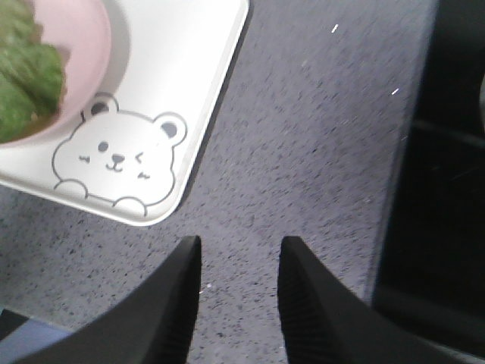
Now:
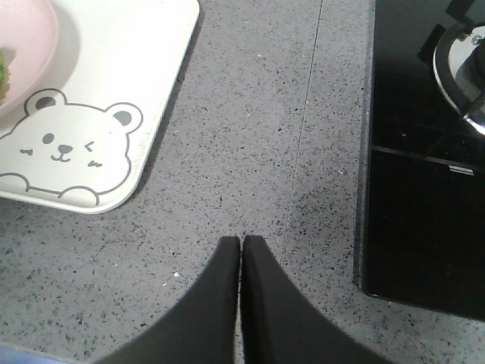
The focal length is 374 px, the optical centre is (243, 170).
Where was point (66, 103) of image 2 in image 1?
[118, 110]
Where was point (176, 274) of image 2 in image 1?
[209, 285]
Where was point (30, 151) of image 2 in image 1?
[88, 158]
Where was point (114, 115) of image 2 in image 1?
[161, 126]
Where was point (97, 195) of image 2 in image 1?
[145, 206]
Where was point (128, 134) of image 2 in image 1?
[173, 147]
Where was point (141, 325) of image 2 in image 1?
hidden
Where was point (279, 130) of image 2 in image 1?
[314, 150]
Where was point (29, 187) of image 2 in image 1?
[87, 194]
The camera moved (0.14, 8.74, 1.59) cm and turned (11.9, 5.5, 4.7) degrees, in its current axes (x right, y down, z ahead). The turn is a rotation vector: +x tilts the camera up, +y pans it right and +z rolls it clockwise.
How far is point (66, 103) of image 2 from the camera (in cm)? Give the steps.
Same point in image 1: (118, 110)
Lens distortion: small
Without the rotation = (118, 110) rotated by (-11.9, -5.5, -4.7) degrees = (76, 200)
Disparity in y = 200 - 103 = 97 px
Pixels from centre = 200 - 170 = 30 px
Depth = (focal length * move down - pixels from centre * move ahead) / disparity = (374 * 8.74 - 30 * 1.59) / 97 = (3268.76 - 47.7) / 97 = 3221.06 / 97 = 33.2 cm
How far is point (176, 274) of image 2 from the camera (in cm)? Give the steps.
Same point in image 1: (209, 285)
Lens distortion: small
Without the rotation = (209, 285) rotated by (-11.9, -5.5, -4.7) degrees = (181, 384)
Disparity in y = 384 - 274 = 110 px
Pixels from centre = 384 - 170 = 214 px
Depth = (focal length * move down - pixels from centre * move ahead) / disparity = (374 * 8.74 - 214 * 1.59) / 110 = (3268.76 - 340.26) / 110 = 2928.5 / 110 = 26.6 cm
